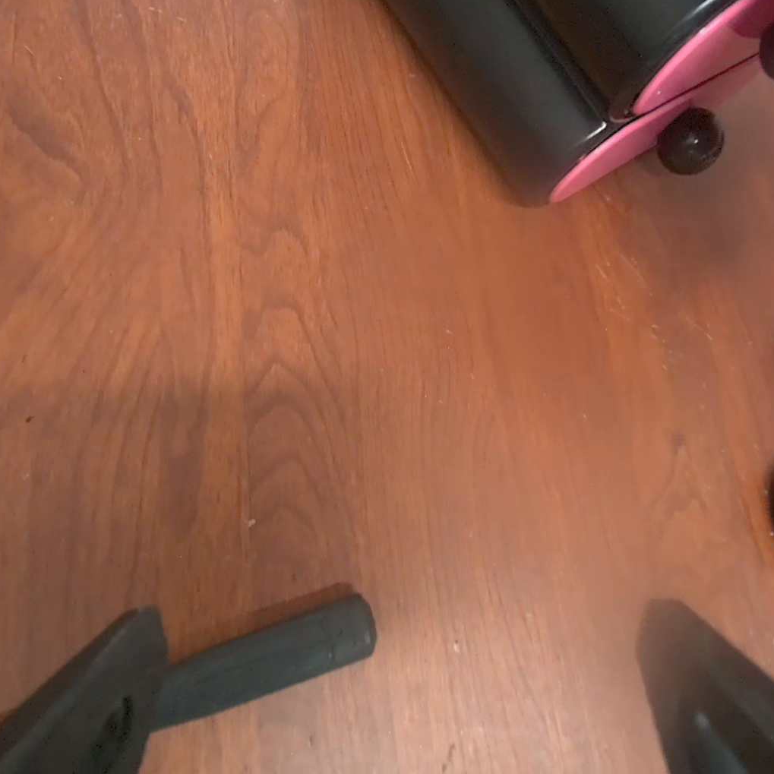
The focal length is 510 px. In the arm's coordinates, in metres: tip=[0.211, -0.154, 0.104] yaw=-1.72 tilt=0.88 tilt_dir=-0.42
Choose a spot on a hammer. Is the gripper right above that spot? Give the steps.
Hammer: pixel (264, 659)
Spot straight below the gripper: (325, 580)
Gap right in the picture ≈ -0.019 m
Gap up in the picture ≈ -0.020 m
Picture right, in the arm's axes = (cos(yaw), sin(yaw)) = (cos(-1.72), sin(-1.72)) = (-0.149, -0.989)
Picture up, in the arm's axes = (-sin(yaw), cos(yaw)) = (0.989, -0.149)
Move = gap right · picture right + gap up · picture up = -0.019 · (-0.149, -0.989) + (-0.020) · (0.989, -0.149) = (-0.017, 0.022) m
Target = tip + move = (0.211, -0.154) + (-0.017, 0.022) = (0.194, -0.132) m
Length of the move = √((-0.017)² + 0.022²) = 0.028 m
Lined up (within 0.02 m)? 0.028 ≥ 0.02, so no
